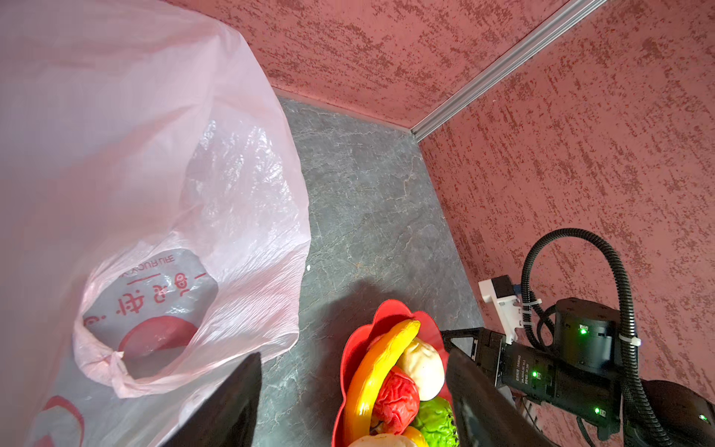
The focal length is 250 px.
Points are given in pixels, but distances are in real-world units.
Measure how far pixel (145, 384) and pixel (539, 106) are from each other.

~30.9 inches

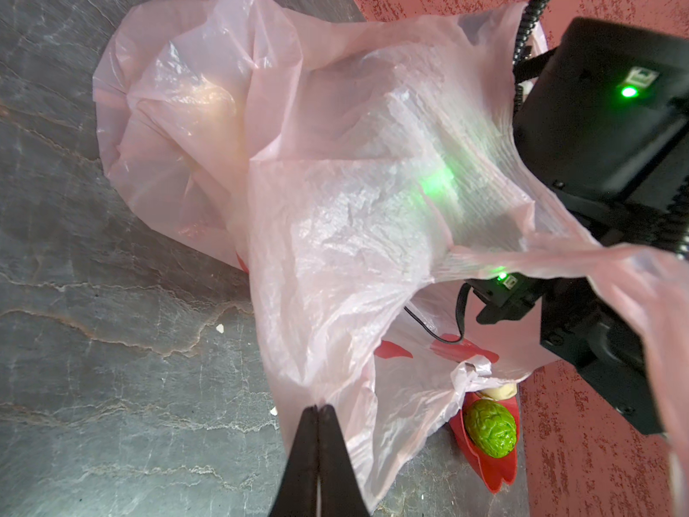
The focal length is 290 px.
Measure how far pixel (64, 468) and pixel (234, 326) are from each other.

~4.5 inches

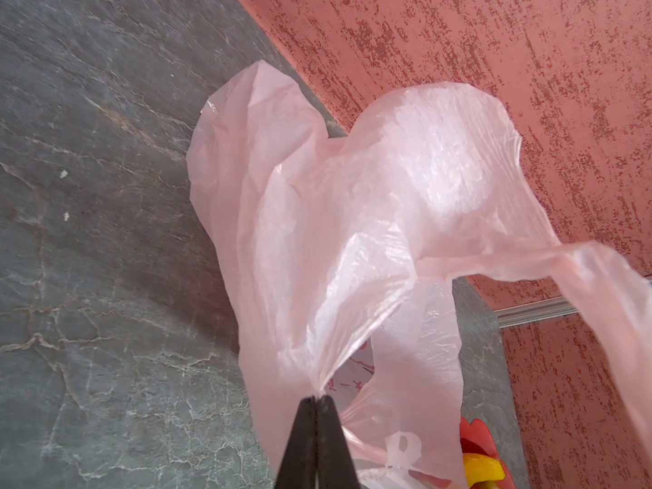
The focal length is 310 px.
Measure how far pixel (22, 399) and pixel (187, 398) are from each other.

~3.5 inches

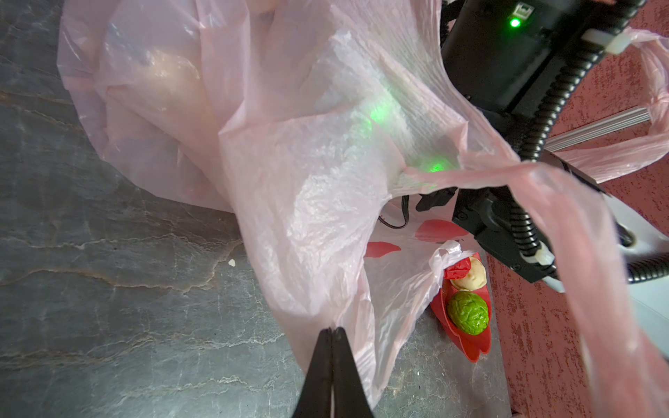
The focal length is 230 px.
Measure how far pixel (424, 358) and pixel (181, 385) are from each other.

~14.0 inches

